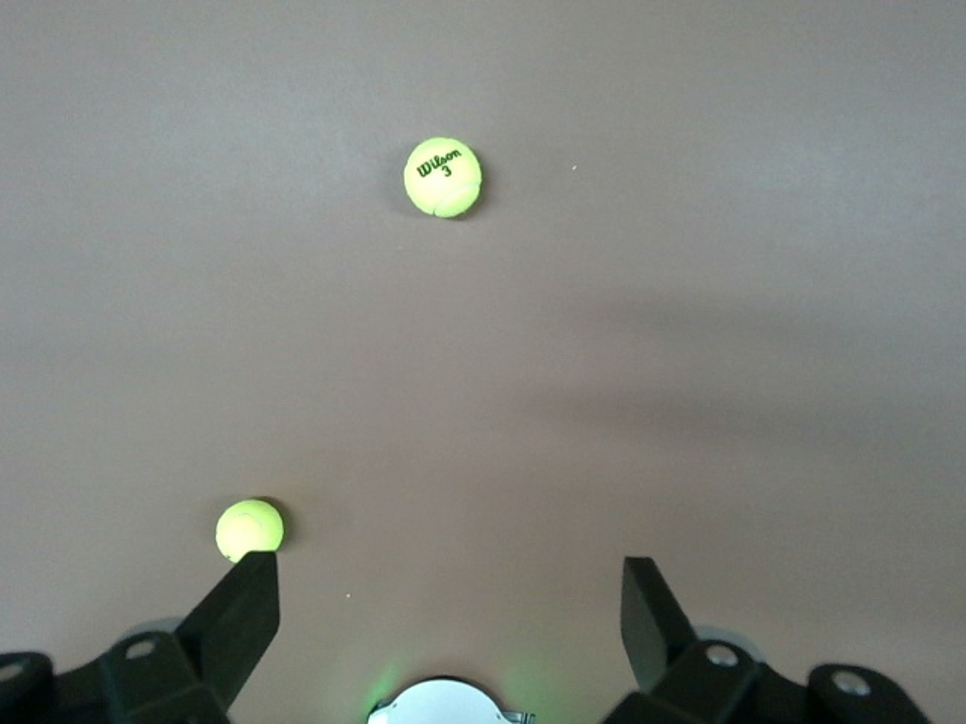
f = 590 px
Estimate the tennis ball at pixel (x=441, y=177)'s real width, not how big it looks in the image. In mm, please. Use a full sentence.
The width of the tennis ball at pixel (x=441, y=177) is 68 millimetres.
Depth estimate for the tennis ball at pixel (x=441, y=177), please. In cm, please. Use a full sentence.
In camera coordinates, the tennis ball at pixel (x=441, y=177) has a depth of 50.8 centimetres.
